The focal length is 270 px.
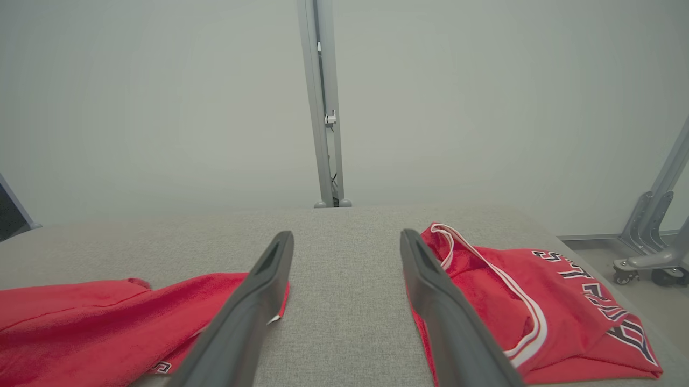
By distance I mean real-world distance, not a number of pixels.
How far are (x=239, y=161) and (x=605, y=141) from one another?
1.020 metres

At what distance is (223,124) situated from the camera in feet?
2.313

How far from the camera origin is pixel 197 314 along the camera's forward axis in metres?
0.258

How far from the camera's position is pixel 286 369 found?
0.234 metres

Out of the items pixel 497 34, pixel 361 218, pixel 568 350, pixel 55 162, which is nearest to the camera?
pixel 568 350

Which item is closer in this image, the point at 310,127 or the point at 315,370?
the point at 315,370

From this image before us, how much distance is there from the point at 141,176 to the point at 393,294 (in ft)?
2.722

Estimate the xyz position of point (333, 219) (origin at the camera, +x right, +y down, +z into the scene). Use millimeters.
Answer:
(-19, 7, 468)

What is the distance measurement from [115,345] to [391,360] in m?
0.241

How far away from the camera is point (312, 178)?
0.782 meters

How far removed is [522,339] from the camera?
0.671 feet

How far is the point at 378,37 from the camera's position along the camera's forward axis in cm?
61.1

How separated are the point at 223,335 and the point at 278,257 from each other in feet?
0.104

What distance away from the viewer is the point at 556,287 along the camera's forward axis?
25.3 cm

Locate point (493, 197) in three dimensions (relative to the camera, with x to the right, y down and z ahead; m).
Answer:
(0.451, -0.055, 0.797)

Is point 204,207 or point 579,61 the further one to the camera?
point 204,207

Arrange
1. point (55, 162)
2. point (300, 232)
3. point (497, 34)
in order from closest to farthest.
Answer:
1. point (300, 232)
2. point (497, 34)
3. point (55, 162)

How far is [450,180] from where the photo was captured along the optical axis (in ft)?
2.554

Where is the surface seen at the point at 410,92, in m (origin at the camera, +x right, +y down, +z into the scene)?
(0.167, -0.311, 0.666)

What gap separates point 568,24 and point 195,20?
33.83 inches

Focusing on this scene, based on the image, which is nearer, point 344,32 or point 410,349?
point 410,349

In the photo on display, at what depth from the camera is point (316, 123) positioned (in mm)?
710

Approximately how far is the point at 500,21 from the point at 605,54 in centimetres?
28.2
